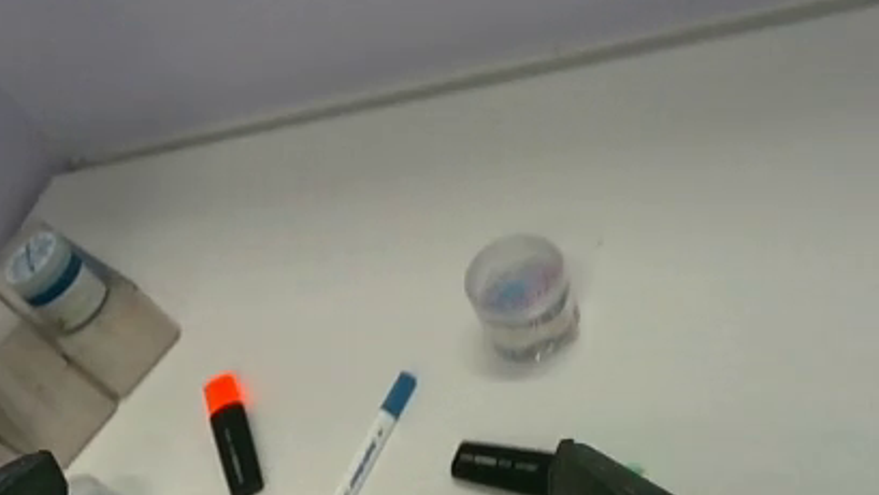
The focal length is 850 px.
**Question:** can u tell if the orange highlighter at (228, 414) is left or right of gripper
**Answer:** Left.

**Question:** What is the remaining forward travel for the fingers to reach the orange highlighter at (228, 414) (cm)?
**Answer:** Approx. 26.8 cm.

